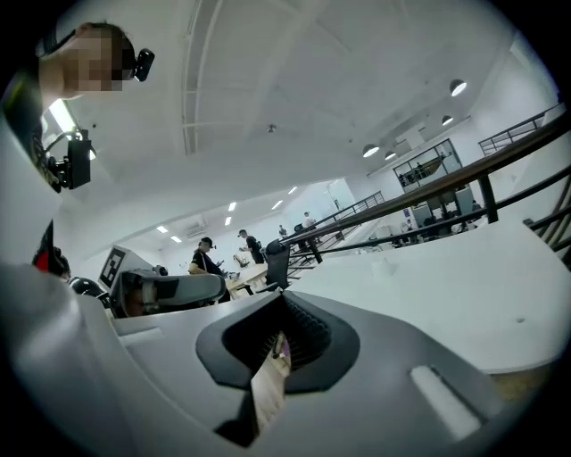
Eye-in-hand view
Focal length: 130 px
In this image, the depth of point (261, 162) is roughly 3.11 metres.
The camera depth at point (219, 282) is 0.14 metres.
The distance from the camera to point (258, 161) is 3.06 metres.
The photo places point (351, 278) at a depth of 0.64 metres.
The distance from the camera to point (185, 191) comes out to 2.28 metres.
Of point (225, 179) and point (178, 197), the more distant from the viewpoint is point (225, 179).
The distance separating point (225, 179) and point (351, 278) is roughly 2.94 metres.
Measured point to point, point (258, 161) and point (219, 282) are 3.42 metres apart.
